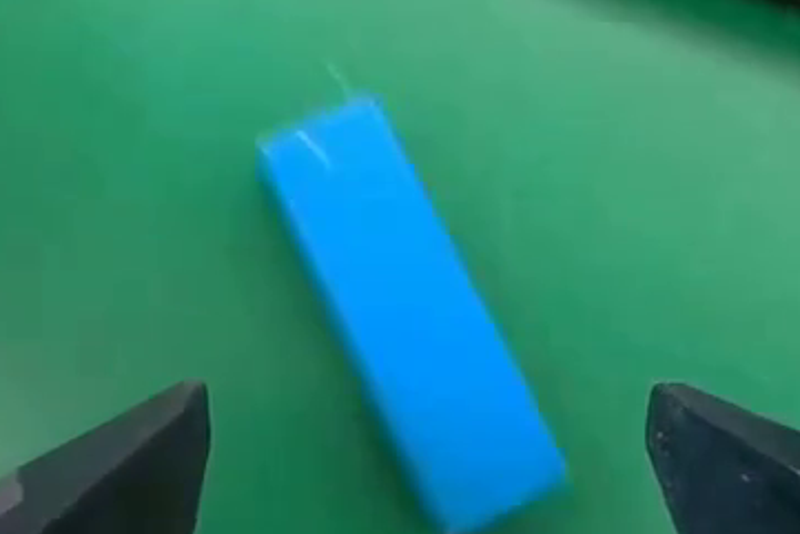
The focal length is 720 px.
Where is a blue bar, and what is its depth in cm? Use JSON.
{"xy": [408, 342], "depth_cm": 11.5}
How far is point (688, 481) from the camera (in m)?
0.10
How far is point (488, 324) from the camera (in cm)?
11.7
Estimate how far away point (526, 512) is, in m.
0.12
